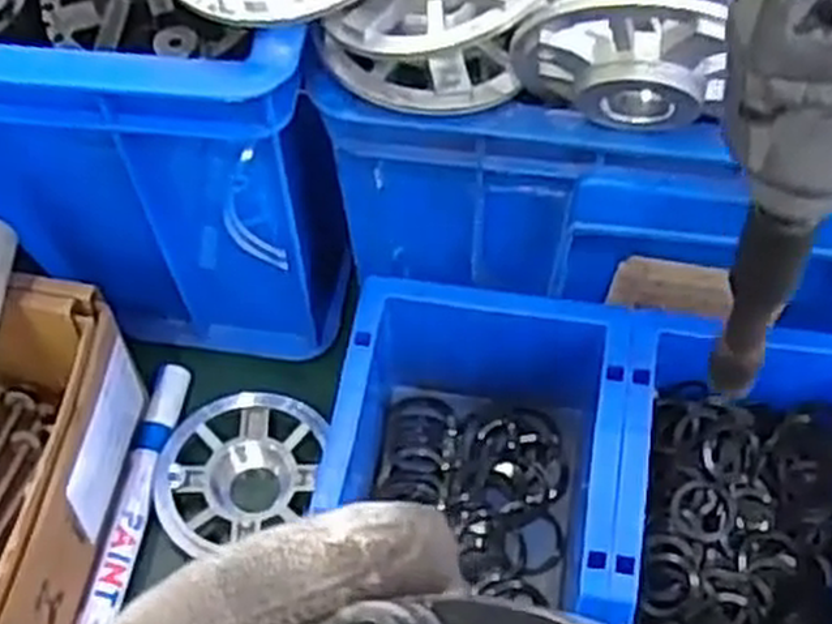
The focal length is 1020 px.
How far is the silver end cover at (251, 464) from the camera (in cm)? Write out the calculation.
Edge pixels: (154, 475), (317, 474)
Actual span ≈ 7.0 cm
Apparent span = √((317 − 154)² + (475 − 474)²) = 163 px
Distance from the camera = focal length × actual span / apparent span = 1020 × 7.0 / 163 = 43.8 cm
